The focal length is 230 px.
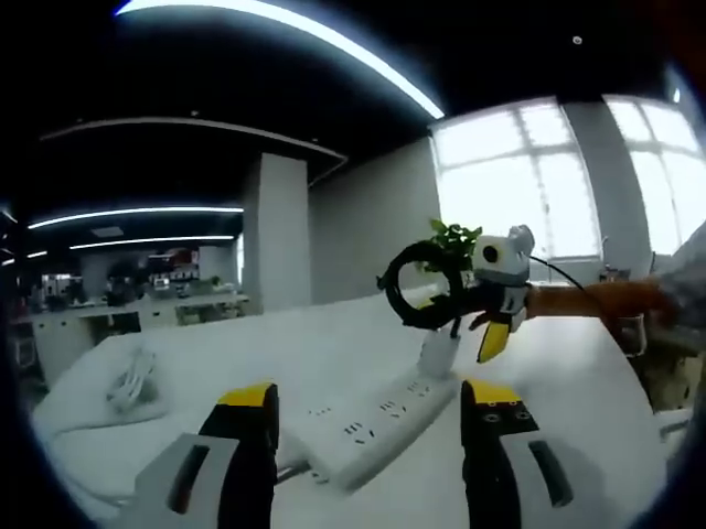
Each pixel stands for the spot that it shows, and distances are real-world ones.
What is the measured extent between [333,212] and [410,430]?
348.3 centimetres

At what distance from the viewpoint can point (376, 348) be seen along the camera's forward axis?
1.352ft

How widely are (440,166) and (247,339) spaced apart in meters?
2.670

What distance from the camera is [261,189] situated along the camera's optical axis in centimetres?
281.6

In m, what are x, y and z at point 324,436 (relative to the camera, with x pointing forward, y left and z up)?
(0.146, 0.030, -0.121)

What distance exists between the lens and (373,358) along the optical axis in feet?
1.194

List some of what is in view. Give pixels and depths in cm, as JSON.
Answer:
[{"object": "white strip", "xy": [375, 424], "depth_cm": 16.3}]

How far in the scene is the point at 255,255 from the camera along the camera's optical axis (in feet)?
9.579

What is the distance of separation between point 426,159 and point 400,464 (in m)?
2.895

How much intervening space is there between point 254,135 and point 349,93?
1.391 m

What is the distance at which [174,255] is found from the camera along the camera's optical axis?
3.473 meters

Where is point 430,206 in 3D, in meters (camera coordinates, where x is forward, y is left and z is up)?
(2.498, -0.763, 0.811)

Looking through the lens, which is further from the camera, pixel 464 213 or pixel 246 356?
pixel 464 213

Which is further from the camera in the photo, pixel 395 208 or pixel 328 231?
pixel 328 231

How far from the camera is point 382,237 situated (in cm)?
292.9

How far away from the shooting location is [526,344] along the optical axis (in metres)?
0.338

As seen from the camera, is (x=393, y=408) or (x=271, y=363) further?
(x=271, y=363)

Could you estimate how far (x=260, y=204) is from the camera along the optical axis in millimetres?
2825
